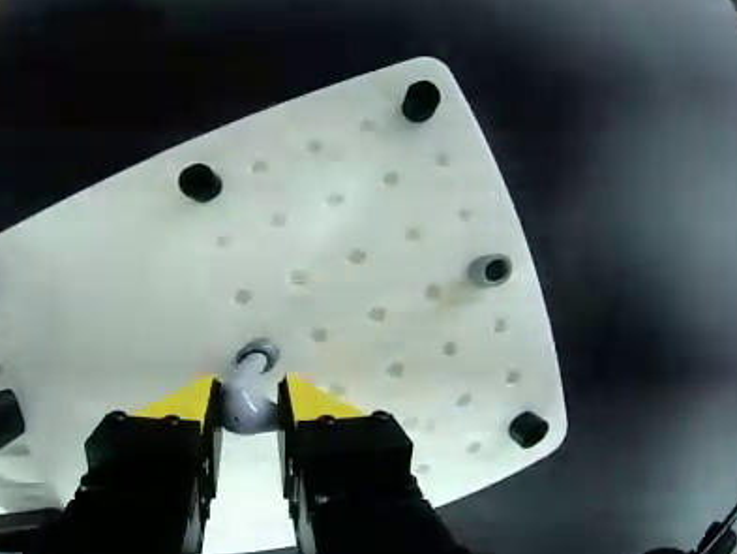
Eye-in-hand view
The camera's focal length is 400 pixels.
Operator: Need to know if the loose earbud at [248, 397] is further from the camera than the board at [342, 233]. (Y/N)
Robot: N.
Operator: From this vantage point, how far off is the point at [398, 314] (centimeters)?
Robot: 13.1 centimeters.
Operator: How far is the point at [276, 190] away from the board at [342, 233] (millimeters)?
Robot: 26 millimeters.
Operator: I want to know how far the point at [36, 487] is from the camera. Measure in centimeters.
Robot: 11.6 centimeters.
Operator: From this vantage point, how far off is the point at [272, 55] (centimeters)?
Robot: 13.4 centimeters.
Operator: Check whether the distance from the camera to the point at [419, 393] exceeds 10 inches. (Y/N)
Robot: N.
